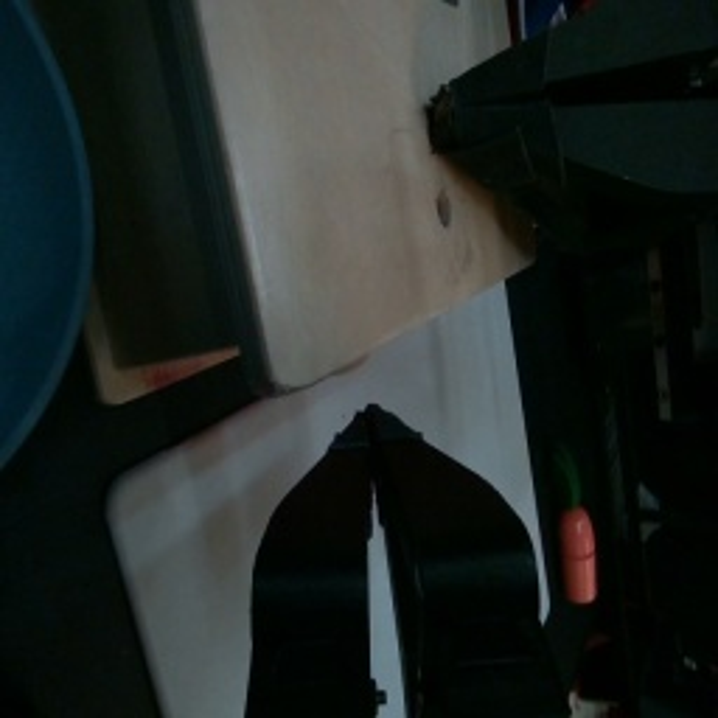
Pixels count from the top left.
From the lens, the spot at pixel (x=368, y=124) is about 13.1 cm away.
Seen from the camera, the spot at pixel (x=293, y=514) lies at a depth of 8.7 cm.
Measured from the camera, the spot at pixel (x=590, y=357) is 51.6 cm away.
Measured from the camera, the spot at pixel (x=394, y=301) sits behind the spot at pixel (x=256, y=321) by 3.7 cm.
